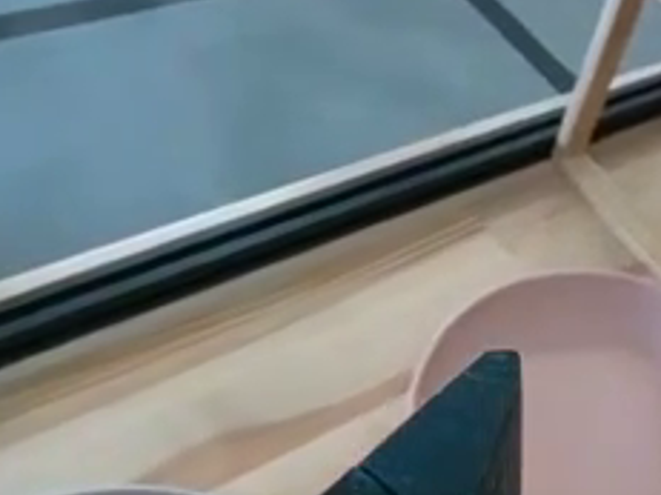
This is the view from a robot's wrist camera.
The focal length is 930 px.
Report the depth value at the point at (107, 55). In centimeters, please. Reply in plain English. The depth of the point at (107, 55) is 188 cm.
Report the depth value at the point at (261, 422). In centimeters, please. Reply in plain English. The point at (261, 422) has a depth from the camera of 43 cm.
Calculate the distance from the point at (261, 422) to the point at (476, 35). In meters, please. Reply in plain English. Measured point to point, the point at (261, 422) and the point at (476, 35) are 1.74 m apart.
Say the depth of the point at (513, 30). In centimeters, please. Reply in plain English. The point at (513, 30) has a depth from the camera of 208 cm.
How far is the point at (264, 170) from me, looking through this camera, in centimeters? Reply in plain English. The distance from the camera to the point at (264, 170) is 171 cm.
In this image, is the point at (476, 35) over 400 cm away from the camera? no
